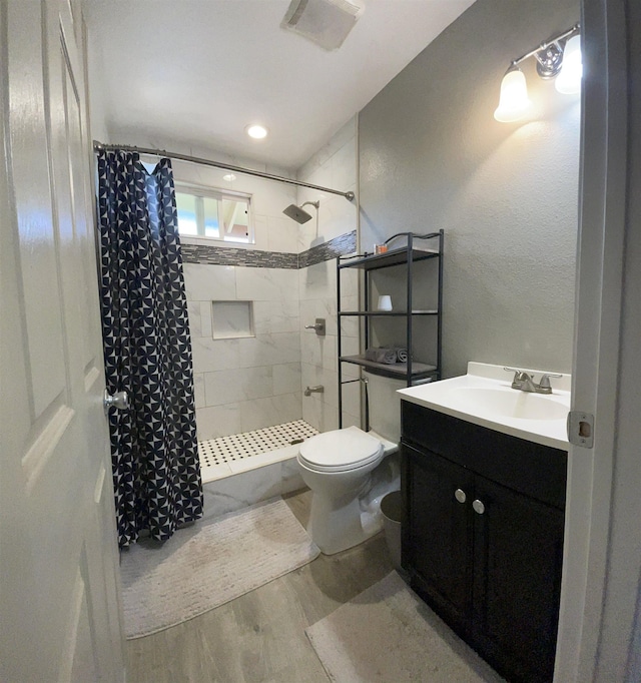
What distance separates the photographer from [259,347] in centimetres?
262

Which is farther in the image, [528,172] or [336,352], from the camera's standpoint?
[336,352]

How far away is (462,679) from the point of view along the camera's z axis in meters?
0.96

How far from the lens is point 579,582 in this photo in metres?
0.52

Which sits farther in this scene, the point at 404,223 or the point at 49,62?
the point at 404,223

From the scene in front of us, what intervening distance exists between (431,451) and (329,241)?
67.1 inches

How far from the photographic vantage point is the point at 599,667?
0.51m

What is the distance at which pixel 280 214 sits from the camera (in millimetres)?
2598

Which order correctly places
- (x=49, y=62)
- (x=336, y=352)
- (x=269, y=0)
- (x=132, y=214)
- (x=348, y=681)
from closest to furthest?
(x=49, y=62)
(x=348, y=681)
(x=269, y=0)
(x=132, y=214)
(x=336, y=352)

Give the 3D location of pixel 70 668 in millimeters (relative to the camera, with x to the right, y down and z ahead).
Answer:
(-333, 436, 393)

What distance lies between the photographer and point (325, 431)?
8.19 ft

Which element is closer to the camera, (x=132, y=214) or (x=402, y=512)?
(x=402, y=512)

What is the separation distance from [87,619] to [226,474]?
1361 mm

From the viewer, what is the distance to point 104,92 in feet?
5.33

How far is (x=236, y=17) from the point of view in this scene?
1.28 m

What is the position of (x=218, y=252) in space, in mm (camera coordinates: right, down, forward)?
(-819, -714, 2377)

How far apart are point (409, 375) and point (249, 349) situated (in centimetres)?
157

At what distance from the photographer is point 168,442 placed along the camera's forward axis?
164 cm

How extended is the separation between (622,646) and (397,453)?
3.91ft

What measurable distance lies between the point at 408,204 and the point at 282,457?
174 cm

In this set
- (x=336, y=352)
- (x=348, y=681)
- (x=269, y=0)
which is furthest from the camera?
(x=336, y=352)

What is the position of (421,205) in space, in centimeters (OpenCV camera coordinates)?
(53, -72, 157)

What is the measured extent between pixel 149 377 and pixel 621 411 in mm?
1746
